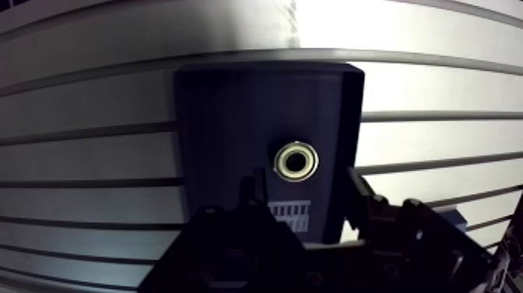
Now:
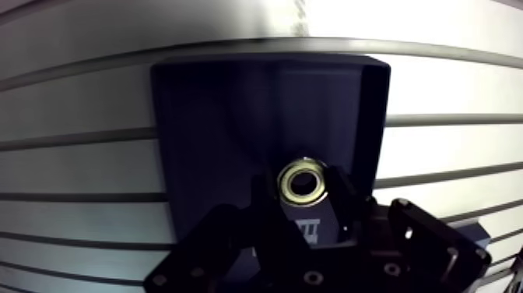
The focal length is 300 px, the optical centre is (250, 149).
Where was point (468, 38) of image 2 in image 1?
[439, 46]
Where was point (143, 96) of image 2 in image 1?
[163, 95]
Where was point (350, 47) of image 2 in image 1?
[334, 55]
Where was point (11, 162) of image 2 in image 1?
[38, 153]
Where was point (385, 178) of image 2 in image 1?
[364, 166]
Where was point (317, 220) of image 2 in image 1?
[308, 201]
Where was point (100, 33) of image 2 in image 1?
[126, 43]
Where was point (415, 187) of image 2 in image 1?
[393, 175]
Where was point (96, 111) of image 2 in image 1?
[121, 107]
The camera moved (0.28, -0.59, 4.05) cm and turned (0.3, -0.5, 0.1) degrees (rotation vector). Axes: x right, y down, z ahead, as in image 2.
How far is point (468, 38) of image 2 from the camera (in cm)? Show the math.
In image 1: (439, 46)
Lens distortion: too large to triangulate
Depth by eye ≈ 16.0 cm
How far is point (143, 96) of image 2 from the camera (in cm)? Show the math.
In image 1: (163, 95)
Lens distortion: too large to triangulate
Depth by eye ≈ 17.6 cm
